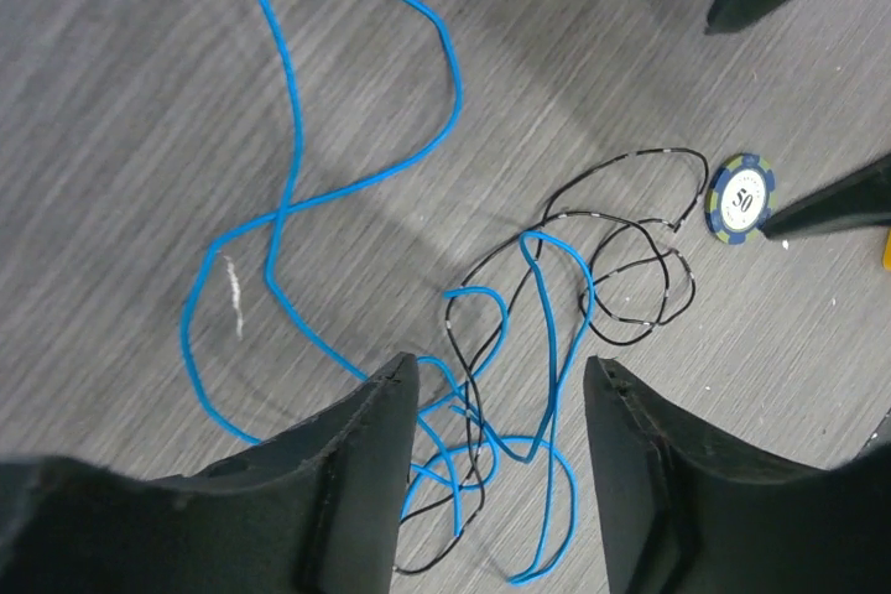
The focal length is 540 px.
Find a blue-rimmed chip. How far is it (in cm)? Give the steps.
Location: (739, 207)
Endpoints: (727, 243), (756, 155)
Span in pixels = sqrt((756 - 727)^2 + (243 - 155)^2) = 93 px
Physical span ≈ 4.0 cm
Distance = focal length * physical span / span in pixels = 540 * 4.0 / 93 = 23.2 cm
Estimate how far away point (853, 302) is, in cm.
30.5
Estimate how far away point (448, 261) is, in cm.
18.5
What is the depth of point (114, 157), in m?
0.135
